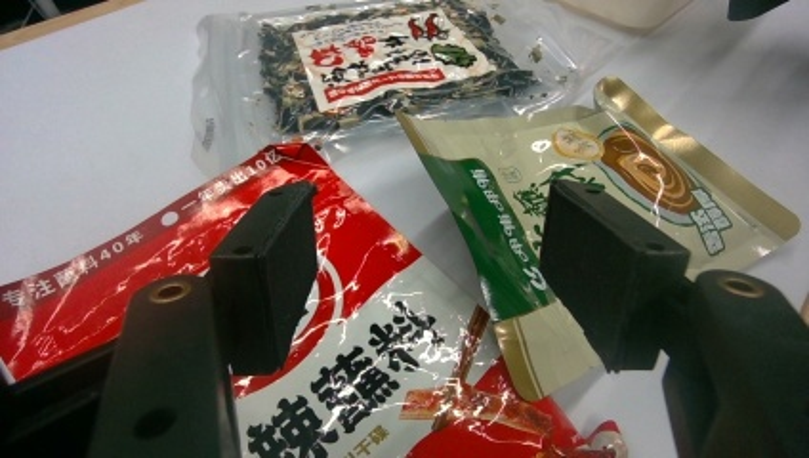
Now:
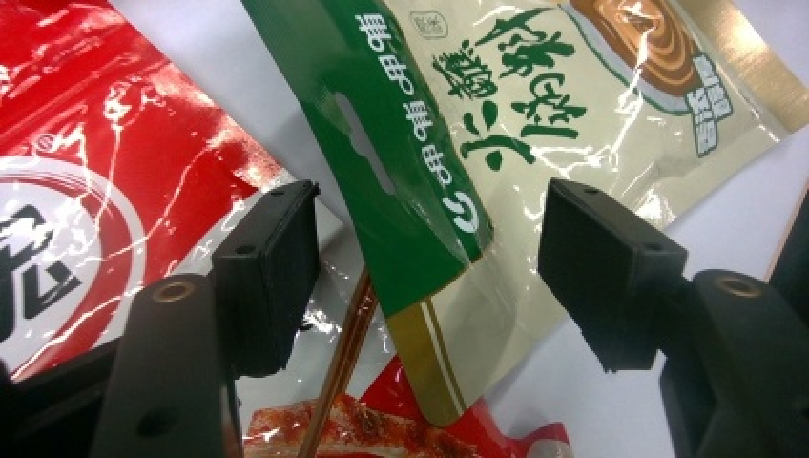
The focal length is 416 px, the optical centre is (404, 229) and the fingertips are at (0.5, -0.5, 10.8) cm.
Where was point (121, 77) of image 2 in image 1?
[334, 204]
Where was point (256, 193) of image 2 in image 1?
[407, 268]
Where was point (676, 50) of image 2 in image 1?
[677, 186]
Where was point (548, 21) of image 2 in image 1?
[586, 171]
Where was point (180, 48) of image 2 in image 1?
[362, 190]
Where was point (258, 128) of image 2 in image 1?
[406, 233]
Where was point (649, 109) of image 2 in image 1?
[664, 223]
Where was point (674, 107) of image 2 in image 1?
[681, 221]
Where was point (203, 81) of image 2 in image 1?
[374, 207]
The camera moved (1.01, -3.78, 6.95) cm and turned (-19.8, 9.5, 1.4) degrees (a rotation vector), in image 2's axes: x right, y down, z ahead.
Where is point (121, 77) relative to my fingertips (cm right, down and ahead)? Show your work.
Match in image 1: (334, 204)
Lens distortion: small
Corrected for the turn = (334, 204) rotated by (19.8, -9.5, -1.4) degrees = (247, 48)
Disparity in x = 247 - 121 = 126 px
Pixels from centre = 247 - 404 = -157 px
Depth = (focal length * move right - pixels from centre * move ahead) / disparity = (416 * 1.01 - (-157) * 6.95) / 126 = (420.16 - (-1091.15)) / 126 = 1511.31 / 126 = 12.0 cm
Right of the camera ~ -8.3 cm
Down from the camera ~ -4.5 cm
From the fingertips = (right, down, depth) - fingertips = (-8.3, -4.5, 12.0) - (0.5, -0.5, 10.8) = (-8.8, -4.0, 1.2) cm
Between the fingers? no
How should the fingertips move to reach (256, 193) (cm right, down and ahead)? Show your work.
Match in image 1: (407, 268)
Lens distortion: small
Corrected for the turn = (407, 268) rotated by (19.8, -9.5, -1.4) degrees = (335, 122)
Disparity in x = 335 - 256 = 79 px
Pixels from centre = 335 - 404 = -69 px
Depth = (focal length * move right - pixels from centre * move ahead) / disparity = (416 * 1.01 - (-69) * 6.95) / 79 = (420.16 - (-479.55)) / 79 = 899.71 / 79 = 11.4 cm
Right of the camera = (x - centre x) * depth / focal length = (256 - 404) * 11.4 / 416 = -4.1 cm
Down from the camera = (y - centre y) * depth / focal length = (193 - 229) * 11.4 / 416 = -1.0 cm
From the fingertips = (right, down, depth) - fingertips = (-4.1, -1.0, 11.4) - (0.5, -0.5, 10.8) = (-4.6, -0.5, 0.6) cm
Between the fingers? maybe
